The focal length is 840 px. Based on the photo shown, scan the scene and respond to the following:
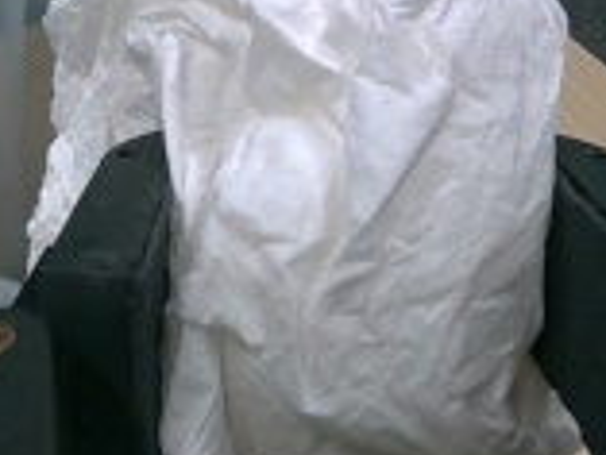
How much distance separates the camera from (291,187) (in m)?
0.083

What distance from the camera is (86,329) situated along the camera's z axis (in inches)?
2.82

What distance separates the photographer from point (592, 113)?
22.03 inches

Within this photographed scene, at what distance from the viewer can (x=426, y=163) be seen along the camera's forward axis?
83 mm

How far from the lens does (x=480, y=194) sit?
0.277 ft

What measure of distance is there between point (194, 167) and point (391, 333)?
2.6 centimetres

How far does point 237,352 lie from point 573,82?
0.537m

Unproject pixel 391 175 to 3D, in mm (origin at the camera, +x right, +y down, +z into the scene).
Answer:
(9, -5, 82)

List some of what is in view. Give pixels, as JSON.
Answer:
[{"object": "paper ball", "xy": [345, 198]}]

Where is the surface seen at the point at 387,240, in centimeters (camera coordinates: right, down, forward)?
(0.8, 0.1, 8.3)

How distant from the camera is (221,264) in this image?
0.272ft

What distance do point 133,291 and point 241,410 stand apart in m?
0.022

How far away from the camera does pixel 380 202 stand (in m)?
0.082

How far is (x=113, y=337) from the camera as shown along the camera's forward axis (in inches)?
2.84
